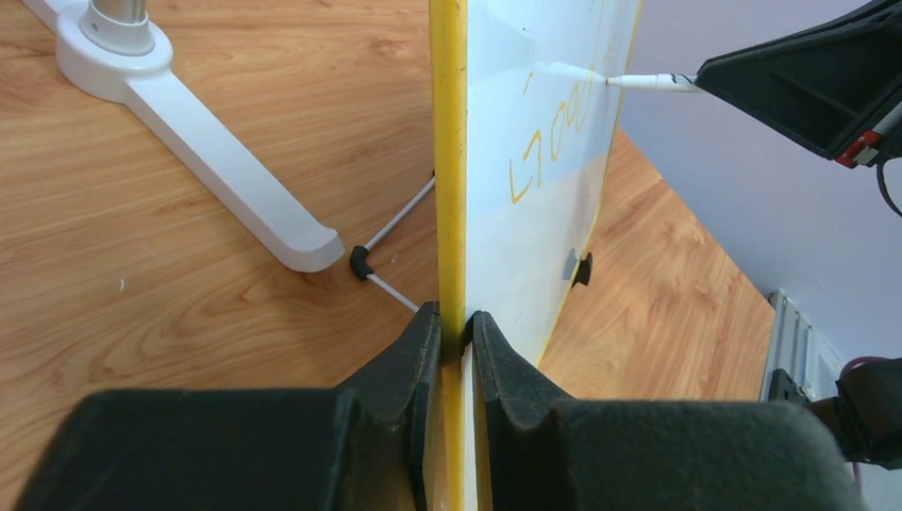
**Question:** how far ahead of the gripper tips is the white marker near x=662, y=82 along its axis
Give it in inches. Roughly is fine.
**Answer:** 7 in

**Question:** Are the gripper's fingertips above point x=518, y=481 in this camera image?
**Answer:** yes

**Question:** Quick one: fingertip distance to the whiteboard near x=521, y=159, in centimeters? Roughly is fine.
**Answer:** 5 cm

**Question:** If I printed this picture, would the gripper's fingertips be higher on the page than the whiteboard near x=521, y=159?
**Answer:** no

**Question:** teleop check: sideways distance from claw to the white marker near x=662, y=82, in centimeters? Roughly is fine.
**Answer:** right by 12 cm

